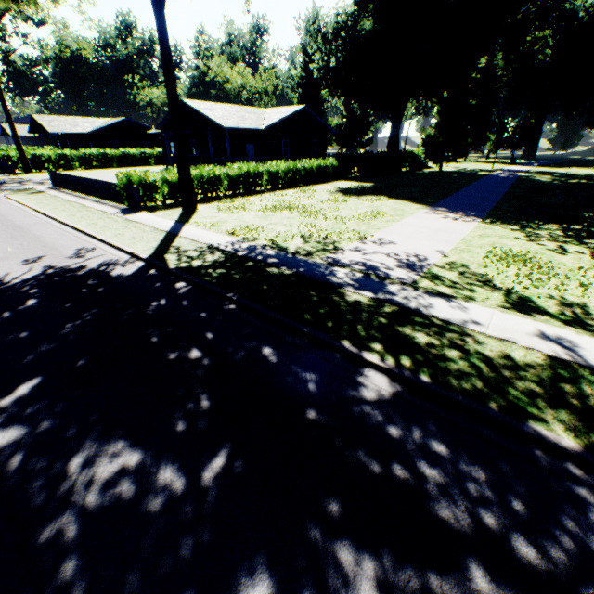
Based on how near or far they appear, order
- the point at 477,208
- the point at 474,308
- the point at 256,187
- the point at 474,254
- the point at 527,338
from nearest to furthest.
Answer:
1. the point at 527,338
2. the point at 474,308
3. the point at 474,254
4. the point at 477,208
5. the point at 256,187

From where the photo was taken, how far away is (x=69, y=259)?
9578 millimetres

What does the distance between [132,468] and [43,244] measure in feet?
37.0

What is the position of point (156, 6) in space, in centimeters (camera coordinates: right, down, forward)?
(-610, -1263, 1289)

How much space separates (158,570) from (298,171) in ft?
87.7

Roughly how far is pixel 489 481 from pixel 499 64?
1826 inches

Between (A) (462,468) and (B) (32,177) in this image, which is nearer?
(A) (462,468)

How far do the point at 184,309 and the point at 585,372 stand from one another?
7.49 metres

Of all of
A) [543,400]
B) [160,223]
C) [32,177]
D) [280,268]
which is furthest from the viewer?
[32,177]

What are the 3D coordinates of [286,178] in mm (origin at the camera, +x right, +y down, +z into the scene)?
(-950, -10527, 26422)

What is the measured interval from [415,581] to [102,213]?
1793cm

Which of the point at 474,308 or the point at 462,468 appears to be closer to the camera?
the point at 462,468

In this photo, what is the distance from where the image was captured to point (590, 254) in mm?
10078

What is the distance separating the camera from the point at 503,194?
21797 mm

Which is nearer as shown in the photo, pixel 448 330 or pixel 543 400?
pixel 543 400

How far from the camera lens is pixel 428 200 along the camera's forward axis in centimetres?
1962

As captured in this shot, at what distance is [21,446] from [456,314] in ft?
24.6

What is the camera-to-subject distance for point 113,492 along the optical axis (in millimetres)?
3203

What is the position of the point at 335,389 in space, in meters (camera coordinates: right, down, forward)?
(0.59, 1.42, 4.57)

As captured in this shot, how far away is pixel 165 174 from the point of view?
17266 millimetres

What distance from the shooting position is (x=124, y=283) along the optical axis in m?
7.96

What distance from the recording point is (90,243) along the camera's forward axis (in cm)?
1109

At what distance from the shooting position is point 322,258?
381 inches
